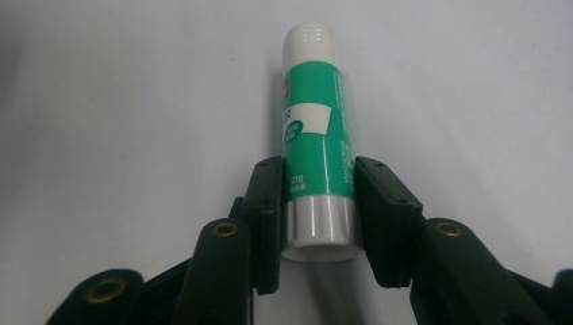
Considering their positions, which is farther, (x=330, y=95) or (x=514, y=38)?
(x=514, y=38)

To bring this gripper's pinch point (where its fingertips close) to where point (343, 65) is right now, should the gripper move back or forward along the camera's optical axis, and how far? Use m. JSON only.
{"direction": "forward", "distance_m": 0.039}

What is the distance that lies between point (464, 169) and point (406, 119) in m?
0.03

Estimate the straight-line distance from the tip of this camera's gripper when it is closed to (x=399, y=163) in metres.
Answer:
0.04

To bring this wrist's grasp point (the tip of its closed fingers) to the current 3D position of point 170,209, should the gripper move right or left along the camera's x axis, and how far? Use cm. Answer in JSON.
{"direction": "left", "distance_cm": 5.2}

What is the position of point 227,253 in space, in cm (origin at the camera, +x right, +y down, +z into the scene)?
(-1.2, 1.8, 5.8)

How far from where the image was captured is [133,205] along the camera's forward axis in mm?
108

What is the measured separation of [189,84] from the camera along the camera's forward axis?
14.1 centimetres

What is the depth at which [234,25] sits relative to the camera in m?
0.17

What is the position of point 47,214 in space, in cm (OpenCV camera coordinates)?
(-8.6, 1.9, 10.5)

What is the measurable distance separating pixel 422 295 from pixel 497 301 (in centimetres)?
2.2

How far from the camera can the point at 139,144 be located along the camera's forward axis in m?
0.12

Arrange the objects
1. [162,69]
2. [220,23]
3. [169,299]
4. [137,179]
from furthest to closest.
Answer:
[220,23] → [162,69] → [137,179] → [169,299]

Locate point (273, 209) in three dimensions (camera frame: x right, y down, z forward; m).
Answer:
(-0.003, 0.011, 0.067)

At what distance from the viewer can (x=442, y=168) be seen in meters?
0.12

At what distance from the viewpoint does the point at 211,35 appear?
0.16 m

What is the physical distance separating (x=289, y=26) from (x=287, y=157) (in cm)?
11.0

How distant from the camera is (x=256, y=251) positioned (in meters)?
0.07

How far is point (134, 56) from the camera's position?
0.15 m

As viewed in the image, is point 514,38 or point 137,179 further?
point 514,38

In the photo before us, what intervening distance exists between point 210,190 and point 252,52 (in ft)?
0.27

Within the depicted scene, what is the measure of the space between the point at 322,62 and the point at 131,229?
0.290 feet

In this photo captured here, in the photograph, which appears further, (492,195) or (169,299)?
(492,195)

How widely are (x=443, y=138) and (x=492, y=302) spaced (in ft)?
0.32

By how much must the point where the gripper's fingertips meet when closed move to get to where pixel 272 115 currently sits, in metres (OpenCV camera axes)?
(-0.016, -0.028, 0.020)

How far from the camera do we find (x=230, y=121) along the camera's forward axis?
0.426 ft

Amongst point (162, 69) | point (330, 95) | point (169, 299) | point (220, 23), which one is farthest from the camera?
point (220, 23)
